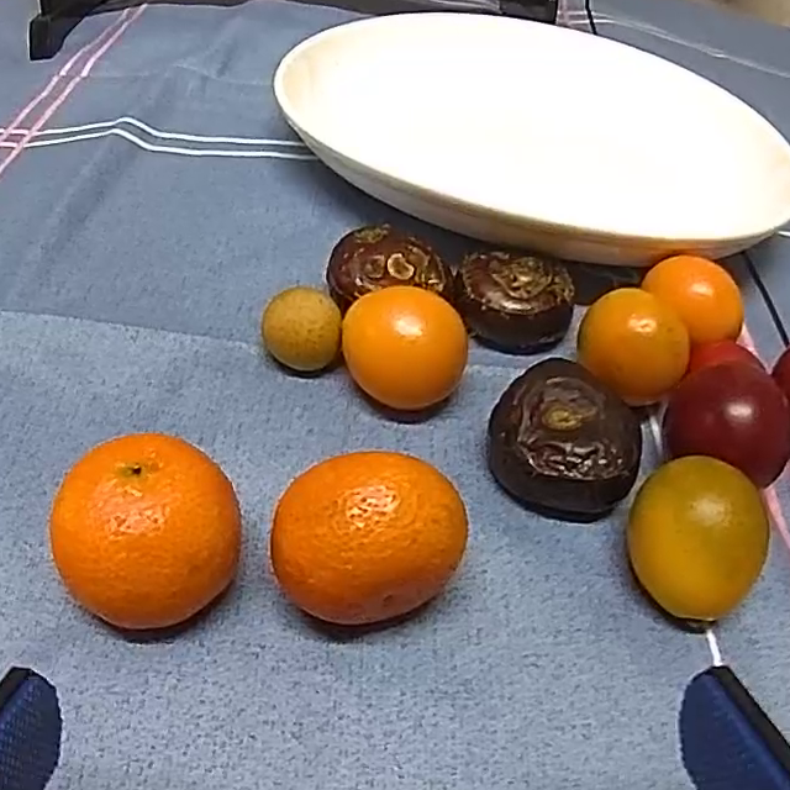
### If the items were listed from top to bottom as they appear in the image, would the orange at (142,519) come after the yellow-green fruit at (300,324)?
yes

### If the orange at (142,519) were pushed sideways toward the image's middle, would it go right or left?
right

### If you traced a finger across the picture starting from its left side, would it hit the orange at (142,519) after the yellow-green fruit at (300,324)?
no

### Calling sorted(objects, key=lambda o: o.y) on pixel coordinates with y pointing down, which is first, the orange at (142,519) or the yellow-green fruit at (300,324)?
the yellow-green fruit

